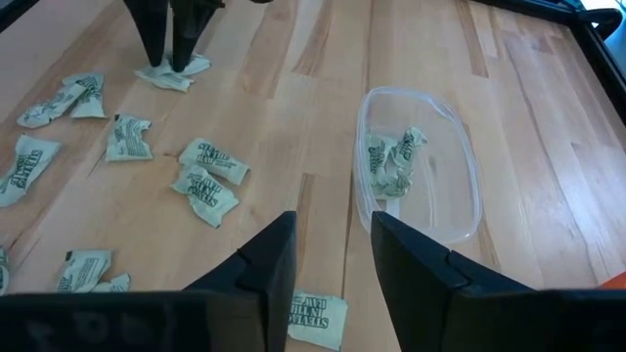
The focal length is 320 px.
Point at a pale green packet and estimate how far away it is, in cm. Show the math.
Location: (211, 197)
Endpoints: (192, 208), (215, 180)
Apparent size = sqrt((215 - 192)^2 + (208 - 180)^2) = 36 px
True size: about 2.7 cm
Depth = focal length * true size / apparent size = 320 * 2.7 / 36 = 24.0 cm
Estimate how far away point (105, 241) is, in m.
0.223
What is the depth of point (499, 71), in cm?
42.4
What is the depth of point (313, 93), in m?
0.339
